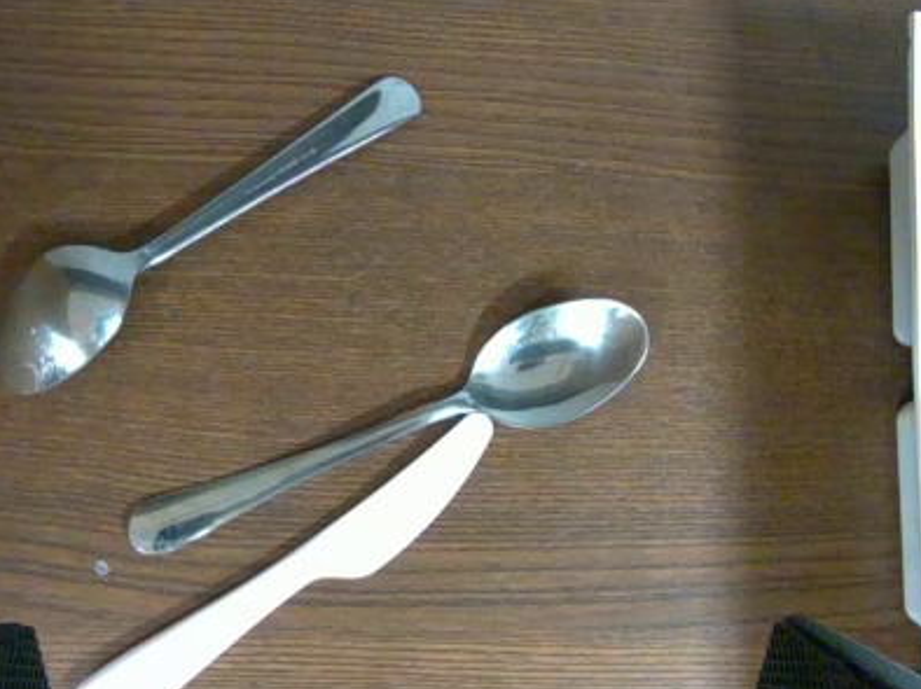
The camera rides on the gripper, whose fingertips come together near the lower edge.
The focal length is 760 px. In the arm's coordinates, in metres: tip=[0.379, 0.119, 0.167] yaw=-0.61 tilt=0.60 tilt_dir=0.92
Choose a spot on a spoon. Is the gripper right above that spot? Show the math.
Spoon: pixel (564, 356)
Going straight down, the gripper lands at: (392, 558)
Error right in the image ≈ 0.062 m
Error up in the image ≈ 0.073 m
Image right, in the arm's axes = (cos(yaw), sin(yaw)) = (cos(-0.61), sin(-0.61)) = (0.820, -0.573)
Image up, in the arm's axes = (-sin(yaw), cos(yaw)) = (0.573, 0.820)
Move = error right × image right + error up × image up = 0.062 × (0.820, -0.573) + 0.073 × (0.573, 0.820) = (0.093, 0.024) m
Goal = tip + move = (0.379, 0.119) + (0.093, 0.024) = (0.472, 0.143) m
Distance to move = √(0.093² + 0.024²) = 0.096 m
Lined up (within 0.02 m)? 0.096 ≥ 0.02, so no
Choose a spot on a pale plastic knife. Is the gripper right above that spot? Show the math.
Pale plastic knife: pixel (129, 687)
Going straight down, the gripper lands at: (392, 558)
Error right in the image ≈ -0.091 m
Error up in the image ≈ -0.045 m
Image right, in the arm's axes = (cos(yaw), sin(yaw)) = (cos(-0.61), sin(-0.61)) = (0.820, -0.573)
Image up, in the arm's axes = (-sin(yaw), cos(yaw)) = (0.573, 0.820)
Move = error right × image right + error up × image up = -0.091 × (0.820, -0.573) + (-0.045) × (0.573, 0.820) = (-0.100, 0.015) m
Goal = tip + move = (0.379, 0.119) + (-0.100, 0.015) = (0.279, 0.134) m
Distance to move = √((-0.100)² + 0.015²) = 0.101 m
Lined up (within 0.02 m)? 0.101 ≥ 0.02, so no
